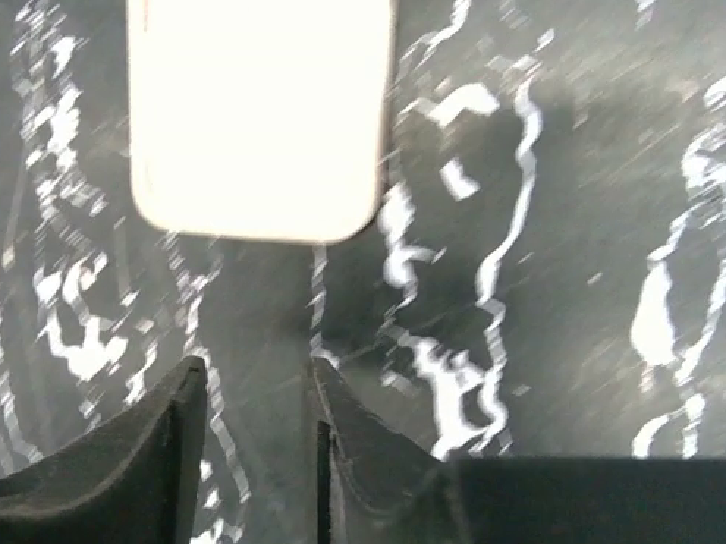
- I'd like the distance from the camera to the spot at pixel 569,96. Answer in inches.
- 6.9 in
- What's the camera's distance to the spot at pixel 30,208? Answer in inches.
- 8.4 in
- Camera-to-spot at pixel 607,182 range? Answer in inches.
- 6.9 in
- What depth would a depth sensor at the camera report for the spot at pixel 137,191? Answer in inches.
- 7.9 in
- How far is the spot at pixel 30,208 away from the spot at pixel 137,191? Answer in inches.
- 1.8 in
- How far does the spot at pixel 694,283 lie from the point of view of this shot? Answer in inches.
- 7.0 in
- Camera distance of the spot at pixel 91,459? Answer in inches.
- 3.2 in
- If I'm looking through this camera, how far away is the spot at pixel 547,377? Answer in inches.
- 7.4 in
